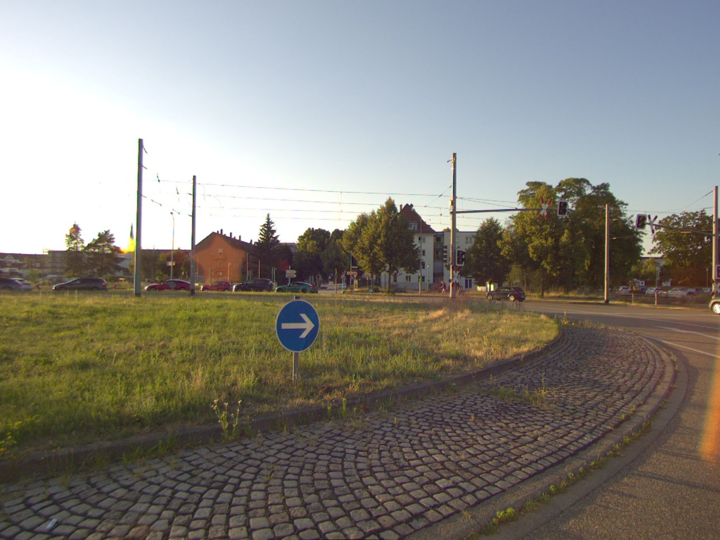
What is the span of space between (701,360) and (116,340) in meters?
10.6

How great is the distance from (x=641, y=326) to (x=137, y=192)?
79.4 feet

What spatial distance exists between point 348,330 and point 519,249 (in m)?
43.1

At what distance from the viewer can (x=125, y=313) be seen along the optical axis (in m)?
10.6

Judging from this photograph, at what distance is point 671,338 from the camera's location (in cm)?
1182

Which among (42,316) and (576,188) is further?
(576,188)

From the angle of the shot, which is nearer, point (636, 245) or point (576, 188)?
point (576, 188)

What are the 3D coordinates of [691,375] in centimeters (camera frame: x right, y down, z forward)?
(527, 161, 717)

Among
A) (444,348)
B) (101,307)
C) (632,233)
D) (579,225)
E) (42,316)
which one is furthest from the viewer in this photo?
(632,233)

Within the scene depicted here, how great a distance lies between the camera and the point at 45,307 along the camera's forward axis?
11599 millimetres

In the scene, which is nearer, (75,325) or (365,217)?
(75,325)

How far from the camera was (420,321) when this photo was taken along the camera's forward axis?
12.6m

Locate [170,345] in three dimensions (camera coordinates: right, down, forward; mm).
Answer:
(-2963, 1139, 6843)

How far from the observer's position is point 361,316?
13.4 m

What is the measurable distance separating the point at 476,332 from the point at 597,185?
49599mm

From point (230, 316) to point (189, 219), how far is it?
80.2ft

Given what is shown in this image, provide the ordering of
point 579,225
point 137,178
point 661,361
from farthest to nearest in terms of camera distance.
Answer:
point 579,225 > point 137,178 > point 661,361

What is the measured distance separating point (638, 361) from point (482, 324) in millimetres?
4485

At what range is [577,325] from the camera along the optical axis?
13762mm

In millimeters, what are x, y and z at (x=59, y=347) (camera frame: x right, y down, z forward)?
(-4547, 1124, 6573)

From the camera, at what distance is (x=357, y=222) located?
70211mm

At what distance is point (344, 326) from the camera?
31.6 feet

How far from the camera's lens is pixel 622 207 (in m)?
59.6
